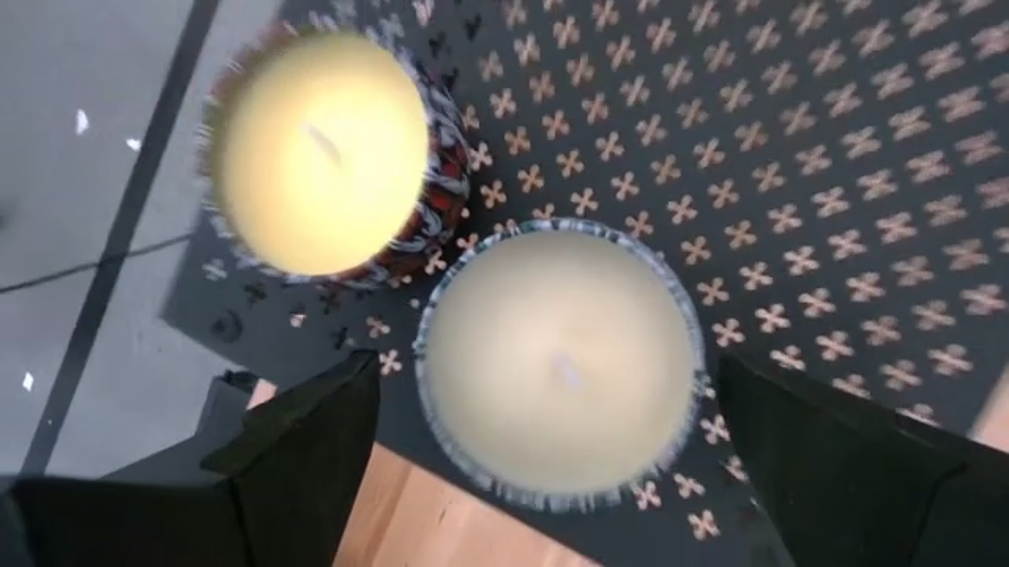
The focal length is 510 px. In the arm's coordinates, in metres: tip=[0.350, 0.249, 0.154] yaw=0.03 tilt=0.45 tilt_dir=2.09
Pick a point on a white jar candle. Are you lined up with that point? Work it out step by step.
White jar candle: pixel (562, 370)
Going straight down, the gripper lands at: (555, 377)
Offset right in the picture ≈ 0.002 m
Offset up in the picture ≈ 0.002 m
Picture right, in the arm's axes = (cos(yaw), sin(yaw)) = (cos(0.03), sin(0.03)) = (1.000, 0.030)
Picture up, in the arm's axes = (-sin(yaw), cos(yaw)) = (-0.030, 1.000)
Move = offset right · picture right + offset up · picture up = 0.002 · (1.000, 0.030) + 0.002 · (-0.030, 1.000) = (0.002, 0.002) m
Goal = tip + move = (0.350, 0.249) + (0.002, 0.002) = (0.352, 0.251) m
Length of the move = √(0.002² + 0.002²) = 0.003 m
Lined up (within 0.02 m)? 0.003 < 0.02, so yes
